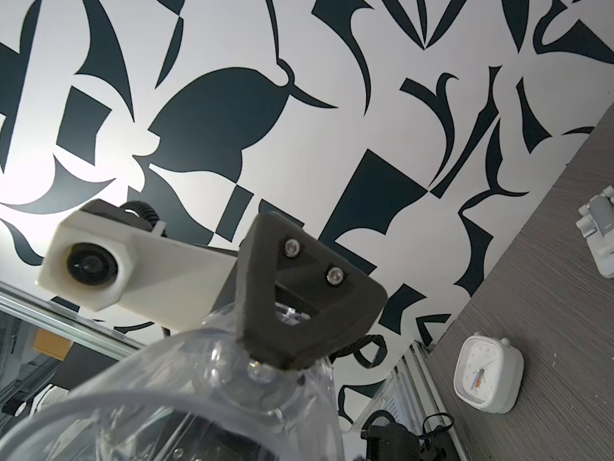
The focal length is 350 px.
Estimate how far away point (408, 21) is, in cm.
54.0
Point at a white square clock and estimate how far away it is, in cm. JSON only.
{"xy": [489, 361], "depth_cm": 47.2}
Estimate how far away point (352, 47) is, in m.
0.547
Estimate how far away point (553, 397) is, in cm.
41.4
